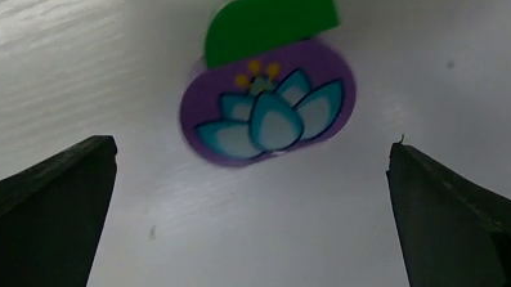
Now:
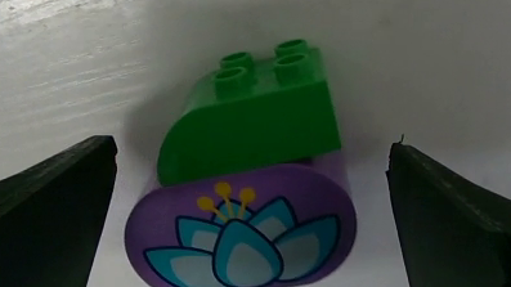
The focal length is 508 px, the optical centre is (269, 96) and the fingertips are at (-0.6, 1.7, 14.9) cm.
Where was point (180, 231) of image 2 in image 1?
[223, 106]
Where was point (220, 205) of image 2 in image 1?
[253, 80]
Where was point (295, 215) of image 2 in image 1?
[310, 82]
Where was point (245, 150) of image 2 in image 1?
[270, 33]
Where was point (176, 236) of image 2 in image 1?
[220, 110]
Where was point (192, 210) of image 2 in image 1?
[231, 87]
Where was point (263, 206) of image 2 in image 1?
[285, 77]
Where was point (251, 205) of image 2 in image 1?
[276, 77]
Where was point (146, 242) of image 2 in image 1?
[196, 119]
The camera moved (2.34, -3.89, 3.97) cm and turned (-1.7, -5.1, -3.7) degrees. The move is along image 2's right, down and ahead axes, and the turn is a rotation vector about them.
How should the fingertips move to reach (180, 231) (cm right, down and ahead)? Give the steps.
Same point in image 1: (223, 106)
Lens distortion: small
Without the rotation = (223, 106) rotated by (1.7, 5.1, 3.7) degrees = (268, 89)
Shift in y = 89 - 231 = -142 px
Pixels from centre = 89 - 96 = -7 px
Depth = (focal length * move down - pixels from centre * move ahead) / shift = (508 * (-3.89) - (-7) * 3.97) / (-142) = (-1976.12 - (-27.79)) / (-142) = -1948.33 / (-142) = 13.7 cm
Right of the camera = (x - centre x) * depth / focal length = (180 - 269) * 13.7 / 508 = -2.4 cm
Down from the camera = (y - centre y) * depth / focal length = (231 - 96) * 13.7 / 508 = 3.6 cm
From the fingertips = (right, down, depth) - fingertips = (-2.4, 3.6, 13.7) - (-0.6, 1.7, 14.9) = (-1.8, 1.9, -1.2) cm
Is that point where the fingertips would close? yes
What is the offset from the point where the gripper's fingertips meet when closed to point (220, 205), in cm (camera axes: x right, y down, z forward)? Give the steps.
Same point in image 1: (253, 80)
Lens distortion: small
Without the rotation = (253, 80) rotated by (1.7, 5.1, 3.7) degrees = (300, 65)
Shift in y = 65 - 205 = -140 px
Pixels from centre = 65 - 96 = -31 px
Depth = (focal length * move down - pixels from centre * move ahead) / shift = (508 * (-3.89) - (-31) * 3.97) / (-140) = (-1976.12 - (-123.07)) / (-140) = -1853.05 / (-140) = 13.2 cm
Right of the camera = (x - centre x) * depth / focal length = (220 - 269) * 13.2 / 508 = -1.3 cm
Down from the camera = (y - centre y) * depth / focal length = (205 - 96) * 13.2 / 508 = 2.8 cm
From the fingertips = (right, down, depth) - fingertips = (-1.3, 2.8, 13.2) - (-0.6, 1.7, 14.9) = (-0.7, 1.1, -1.7) cm
Is that point where the fingertips would close? yes
